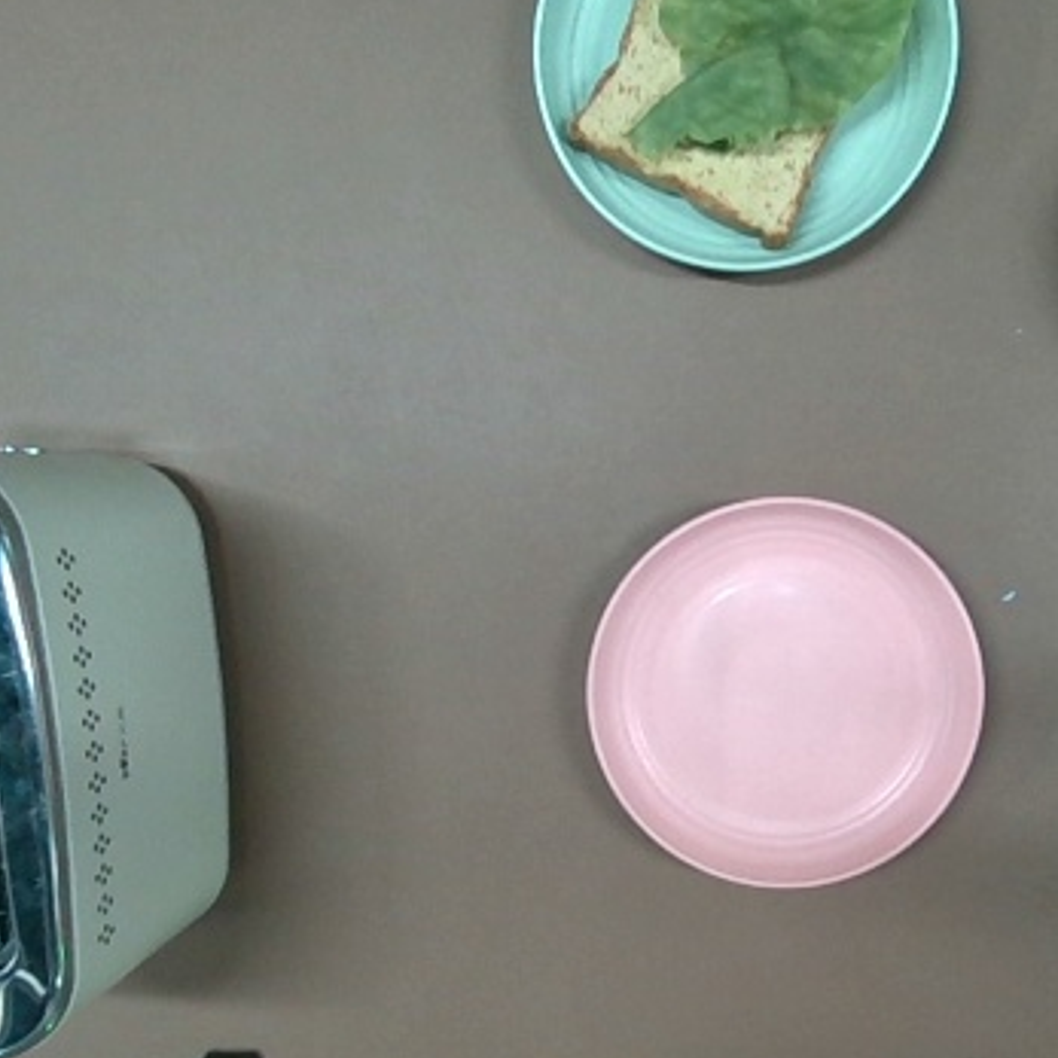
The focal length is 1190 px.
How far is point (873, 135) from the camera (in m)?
0.565
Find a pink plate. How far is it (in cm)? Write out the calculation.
Pixel: (785, 693)
Edges: (586, 693), (983, 693)
Size in pixels = 983 - 586 = 397 px
Physical size ≈ 20.0 cm
Depth = focal length × physical size / size in pixels = 1190 × 20.0 / 397 = 59.9 cm
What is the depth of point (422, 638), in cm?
61.9
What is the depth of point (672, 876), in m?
0.634
